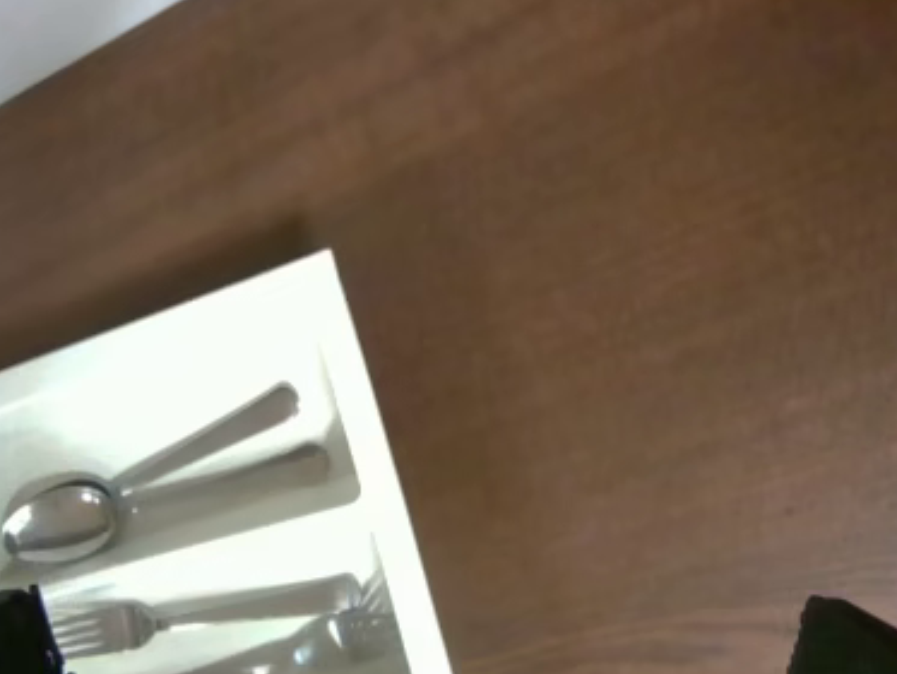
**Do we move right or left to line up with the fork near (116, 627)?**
left

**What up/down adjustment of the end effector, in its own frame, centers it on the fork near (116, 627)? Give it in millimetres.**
down 252 millimetres

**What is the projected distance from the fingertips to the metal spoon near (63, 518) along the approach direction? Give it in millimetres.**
281 millimetres

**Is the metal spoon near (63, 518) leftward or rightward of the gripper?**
left

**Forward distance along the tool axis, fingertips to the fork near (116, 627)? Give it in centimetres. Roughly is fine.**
26 centimetres

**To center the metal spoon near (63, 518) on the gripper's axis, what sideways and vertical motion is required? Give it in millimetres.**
left 198 millimetres and down 196 millimetres

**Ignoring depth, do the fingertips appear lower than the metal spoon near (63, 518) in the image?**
yes

